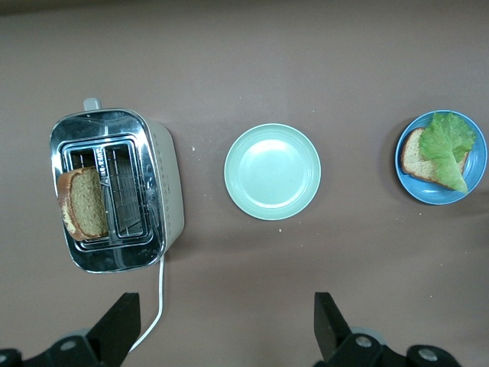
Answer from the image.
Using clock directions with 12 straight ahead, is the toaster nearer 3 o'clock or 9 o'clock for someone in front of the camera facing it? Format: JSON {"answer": "3 o'clock"}
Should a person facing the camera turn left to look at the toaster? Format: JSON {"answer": "no"}
